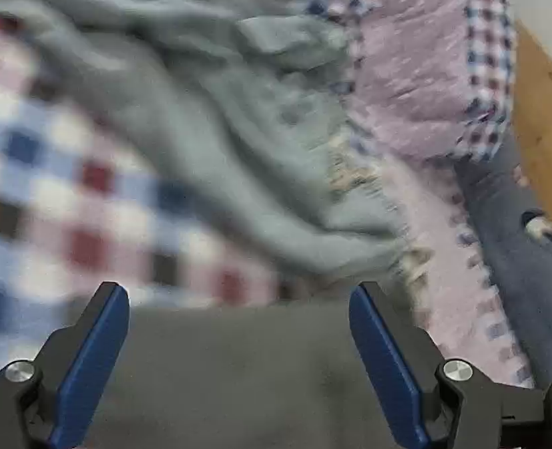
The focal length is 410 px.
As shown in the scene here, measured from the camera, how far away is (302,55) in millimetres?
462

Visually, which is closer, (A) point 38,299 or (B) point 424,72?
(A) point 38,299

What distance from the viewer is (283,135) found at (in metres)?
0.359

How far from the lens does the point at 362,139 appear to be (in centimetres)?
56.8

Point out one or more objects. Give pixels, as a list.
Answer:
- dark grey garment [243,441]

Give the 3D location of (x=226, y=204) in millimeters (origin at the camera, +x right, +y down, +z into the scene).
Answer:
(-33, -13, 274)

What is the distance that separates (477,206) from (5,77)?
868 mm

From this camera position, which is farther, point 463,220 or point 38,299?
point 463,220

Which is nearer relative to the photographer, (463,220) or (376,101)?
(376,101)

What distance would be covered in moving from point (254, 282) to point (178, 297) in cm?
6.5

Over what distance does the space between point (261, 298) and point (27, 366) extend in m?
0.215

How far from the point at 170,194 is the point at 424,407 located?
8.68 inches

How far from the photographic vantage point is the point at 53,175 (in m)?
0.208

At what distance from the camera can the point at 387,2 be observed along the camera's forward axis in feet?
2.129

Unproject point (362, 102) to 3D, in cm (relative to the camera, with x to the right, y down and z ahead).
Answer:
(14.2, -19.3, 63.3)

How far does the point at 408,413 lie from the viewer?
7.7cm

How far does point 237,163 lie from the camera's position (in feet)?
1.004

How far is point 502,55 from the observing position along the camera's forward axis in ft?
2.182
